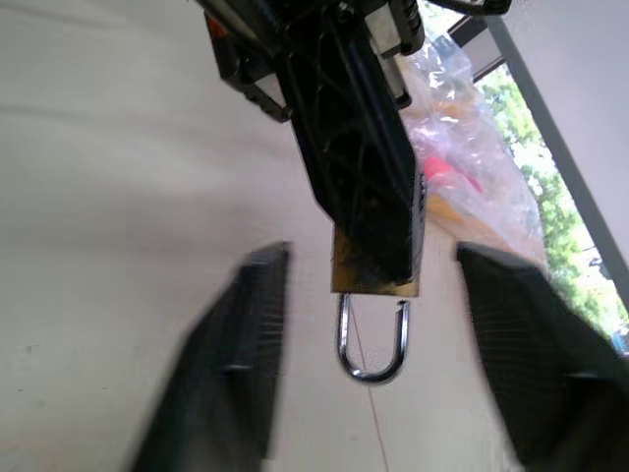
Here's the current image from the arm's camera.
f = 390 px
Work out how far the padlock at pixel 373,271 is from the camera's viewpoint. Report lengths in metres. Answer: 0.097 m
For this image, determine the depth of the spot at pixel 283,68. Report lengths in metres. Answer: 0.106 m
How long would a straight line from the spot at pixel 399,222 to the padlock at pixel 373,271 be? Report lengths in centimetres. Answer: 1.4 cm
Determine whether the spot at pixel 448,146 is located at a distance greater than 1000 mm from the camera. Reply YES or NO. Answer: NO
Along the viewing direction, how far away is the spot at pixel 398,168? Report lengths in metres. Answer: 0.098 m
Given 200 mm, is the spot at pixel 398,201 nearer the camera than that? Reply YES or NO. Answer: YES
